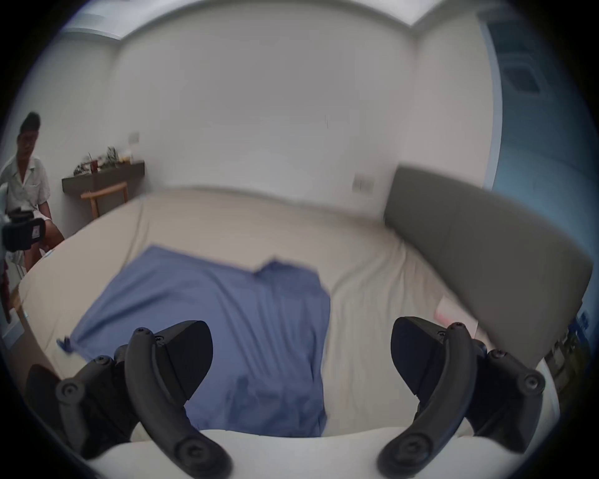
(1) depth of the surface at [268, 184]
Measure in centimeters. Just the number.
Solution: 135.6
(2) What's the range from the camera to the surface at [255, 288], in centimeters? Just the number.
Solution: 54.3
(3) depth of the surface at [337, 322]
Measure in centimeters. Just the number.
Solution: 47.4
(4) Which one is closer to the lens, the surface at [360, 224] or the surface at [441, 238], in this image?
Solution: surface at [441, 238]
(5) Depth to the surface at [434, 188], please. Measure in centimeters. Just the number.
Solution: 86.2
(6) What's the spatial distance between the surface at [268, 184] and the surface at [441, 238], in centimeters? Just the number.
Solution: 125.8
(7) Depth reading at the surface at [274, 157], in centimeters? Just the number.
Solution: 126.7
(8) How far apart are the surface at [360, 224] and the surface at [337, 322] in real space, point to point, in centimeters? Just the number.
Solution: 108.1
